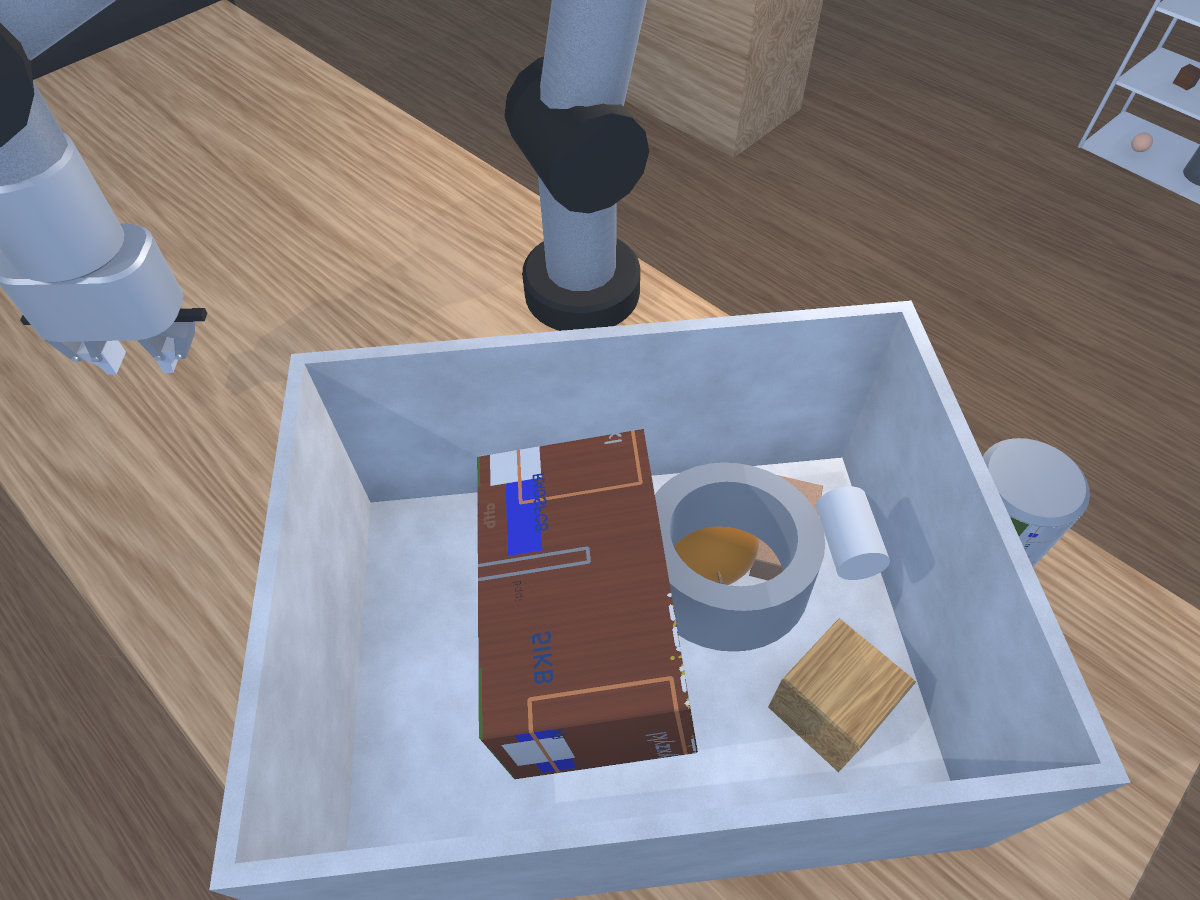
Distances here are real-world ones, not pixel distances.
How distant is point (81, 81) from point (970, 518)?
112.3cm

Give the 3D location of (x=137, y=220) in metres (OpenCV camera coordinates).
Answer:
(-0.484, -0.240, 0.847)

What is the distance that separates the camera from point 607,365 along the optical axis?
21.09 inches

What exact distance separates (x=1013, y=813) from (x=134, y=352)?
0.765m

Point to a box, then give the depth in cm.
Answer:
(576, 611), 38.4 cm

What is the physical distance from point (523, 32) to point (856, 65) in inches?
36.10

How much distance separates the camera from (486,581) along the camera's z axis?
401mm

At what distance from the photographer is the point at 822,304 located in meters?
1.648

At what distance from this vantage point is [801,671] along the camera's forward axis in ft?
1.637

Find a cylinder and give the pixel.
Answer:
(852, 533)

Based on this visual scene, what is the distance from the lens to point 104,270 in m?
0.522

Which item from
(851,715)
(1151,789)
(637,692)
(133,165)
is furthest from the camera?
(133,165)

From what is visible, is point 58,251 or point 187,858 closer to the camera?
point 58,251

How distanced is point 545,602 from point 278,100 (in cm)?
84.2

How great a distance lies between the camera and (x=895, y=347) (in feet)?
1.764

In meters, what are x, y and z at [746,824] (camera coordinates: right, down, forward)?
(0.063, 0.162, 0.350)

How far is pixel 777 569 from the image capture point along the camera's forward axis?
22.82 inches

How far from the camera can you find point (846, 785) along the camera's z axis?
0.515 metres

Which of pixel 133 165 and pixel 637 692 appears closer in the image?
pixel 637 692
